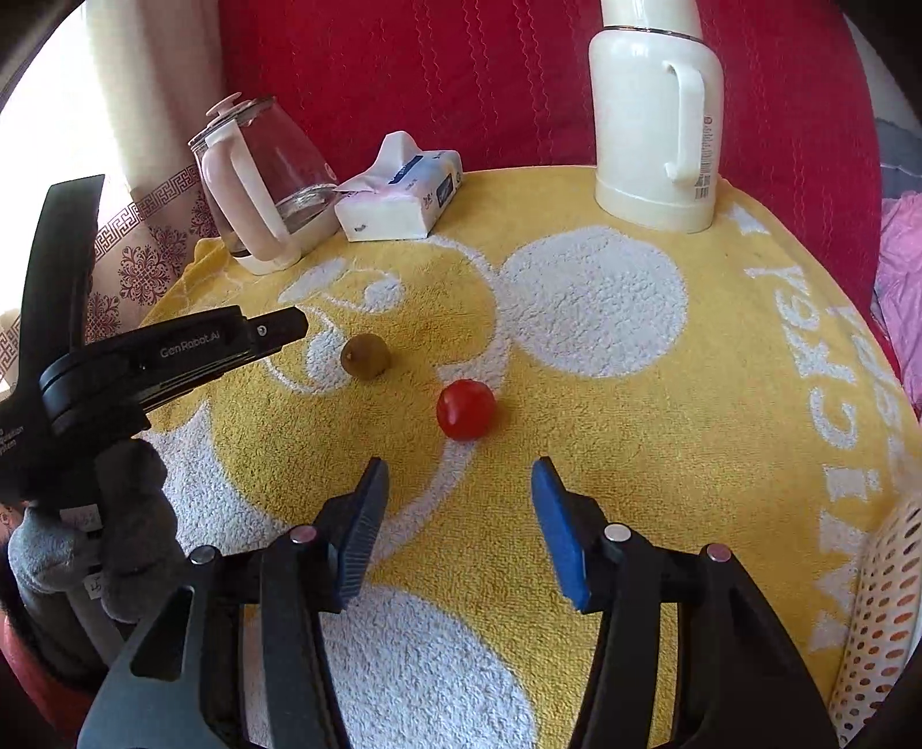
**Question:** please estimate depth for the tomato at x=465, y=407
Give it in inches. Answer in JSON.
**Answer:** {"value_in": 6.2}

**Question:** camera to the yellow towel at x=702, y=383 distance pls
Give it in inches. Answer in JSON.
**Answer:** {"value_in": 6.2}

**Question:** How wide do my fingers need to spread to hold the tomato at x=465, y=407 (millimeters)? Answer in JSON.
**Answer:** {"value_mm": 26}

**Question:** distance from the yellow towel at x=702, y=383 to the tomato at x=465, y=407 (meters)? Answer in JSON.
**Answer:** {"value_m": 0.129}

